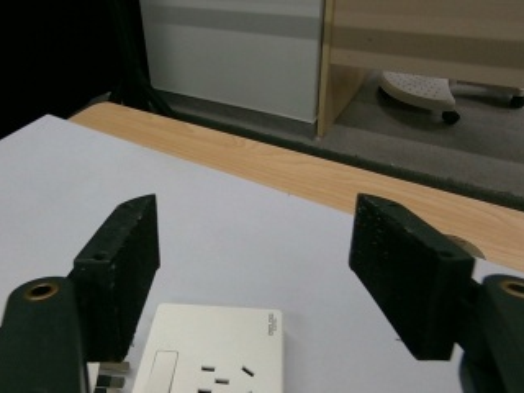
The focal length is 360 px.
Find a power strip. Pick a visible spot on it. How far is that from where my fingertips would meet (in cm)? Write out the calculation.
Where the fingertips would meet: pixel (253, 217), depth ~ 11.2 cm
Power strip: pixel (215, 346), depth ~ 21.7 cm
Forward = object depth - fingertip depth = 21.7 - 11.2 = 10.5 cm
Right of the fingertips ~ -1.5 cm
Down from the fingertips ~ 8.5 cm
Total distance = sqrt(forward**2 + right**2 + down**2) = sqrt(10.5**2 + (-1.5)**2 + 8.5**2) = 13.6 cm
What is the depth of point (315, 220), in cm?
32.2
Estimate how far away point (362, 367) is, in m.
0.22
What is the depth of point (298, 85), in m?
1.42
